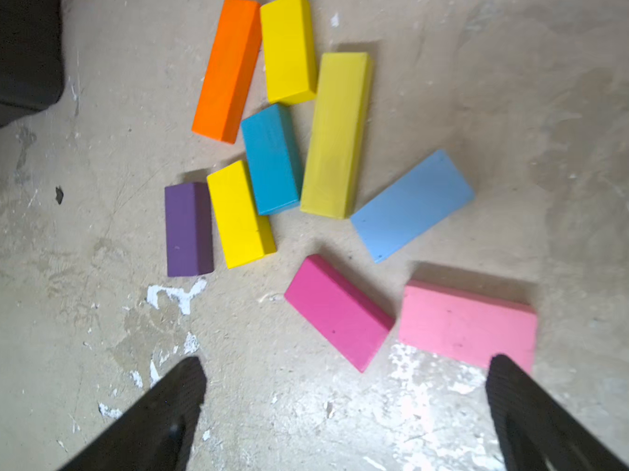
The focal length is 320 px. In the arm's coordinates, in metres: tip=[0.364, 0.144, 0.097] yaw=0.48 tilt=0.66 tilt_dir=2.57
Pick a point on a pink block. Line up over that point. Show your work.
Pink block: at (348, 319)
Going straight down, the gripper lands at: (399, 306)
Error right in the image ≈ -0.025 m
Error up in the image ≈ -0.005 m
Image right, in the arm's axes = (cos(yaw), sin(yaw)) = (cos(0.48), sin(0.48)) = (0.887, 0.462)
Image up, in the arm's axes = (-sin(yaw), cos(yaw)) = (-0.462, 0.887)
Move = error right * image right + error up * image up = -0.025 * (0.887, 0.462) + (-0.005) * (-0.462, 0.887) = (-0.020, -0.016) m
Goal = tip + move = (0.364, 0.144) + (-0.020, -0.016) = (0.344, 0.128) m
Length of the move = sqrt((-0.020)^2 + (-0.016)^2) = 0.026 m
Already lined up (within 0.02 m)? 0.026 >= 0.02, so no
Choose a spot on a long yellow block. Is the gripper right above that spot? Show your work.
Long yellow block: at (345, 73)
Going straight down, the gripper lands at: (399, 306)
Error right in the image ≈ -0.027 m
Error up in the image ≈ 0.123 m
Image right, in the arm's axes = (cos(yaw), sin(yaw)) = (cos(0.48), sin(0.48)) = (0.887, 0.462)
Image up, in the arm's axes = (-sin(yaw), cos(yaw)) = (-0.462, 0.887)
Move = error right * image right + error up * image up = -0.027 * (0.887, 0.462) + 0.123 * (-0.462, 0.887) = (-0.081, 0.097) m
Goal = tip + move = (0.364, 0.144) + (-0.081, 0.097) = (0.283, 0.241) m
Length of the move = sqrt((-0.081)^2 + 0.097^2) = 0.126 m
Lined up (within 0.02 m)? 0.126 >= 0.02, so no
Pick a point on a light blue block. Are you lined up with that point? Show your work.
Light blue block: at (432, 191)
Going straight down, the gripper lands at: (399, 306)
Error right in the image ≈ 0.021 m
Error up in the image ≈ 0.059 m
Image right, in the arm's axes = (cos(yaw), sin(yaw)) = (cos(0.48), sin(0.48)) = (0.887, 0.462)
Image up, in the arm's axes = (-sin(yaw), cos(yaw)) = (-0.462, 0.887)
Move = error right * image right + error up * image up = 0.021 * (0.887, 0.462) + 0.059 * (-0.462, 0.887) = (-0.009, 0.062) m
Goal = tip + move = (0.364, 0.144) + (-0.009, 0.062) = (0.355, 0.206) m
Length of the move = sqrt((-0.009)^2 + 0.062^2) = 0.063 m
Lined up (within 0.02 m)? 0.063 >= 0.02, so no
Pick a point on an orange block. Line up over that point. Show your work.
Orange block: at (224, 88)
Going straight down, the gripper lands at: (399, 306)
Error right in the image ≈ -0.113 m
Error up in the image ≈ 0.128 m
Image right, in the arm's axes = (cos(yaw), sin(yaw)) = (cos(0.48), sin(0.48)) = (0.887, 0.462)
Image up, in the arm's axes = (-sin(yaw), cos(yaw)) = (-0.462, 0.887)
Move = error right * image right + error up * image up = -0.113 * (0.887, 0.462) + 0.128 * (-0.462, 0.887) = (-0.159, 0.061) m
Goal = tip + move = (0.364, 0.144) + (-0.159, 0.061) = (0.205, 0.205) m
Length of the move = sqrt((-0.159)^2 + 0.061^2) = 0.170 m
Already lined up (within 0.02 m)? 0.170 >= 0.02, so no
